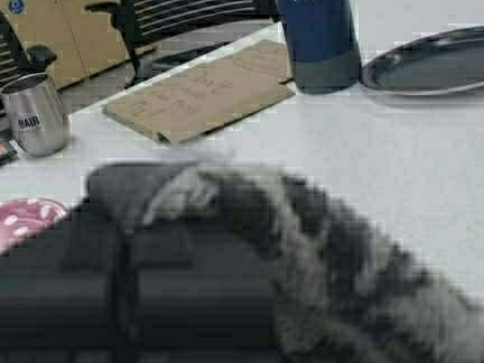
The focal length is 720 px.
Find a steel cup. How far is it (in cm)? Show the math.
Pixel: (34, 114)
Edge pixels: (23, 77), (49, 154)
Size in the image = sqrt((49 - 23)^2 + (154 - 77)^2) = 81 px
True size: about 11.5 cm
Depth = focal length * true size / size in the image = 720 * 11.5 / 81 = 102.2 cm
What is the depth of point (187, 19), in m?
2.067
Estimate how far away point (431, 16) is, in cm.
103.7
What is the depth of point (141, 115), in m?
0.966
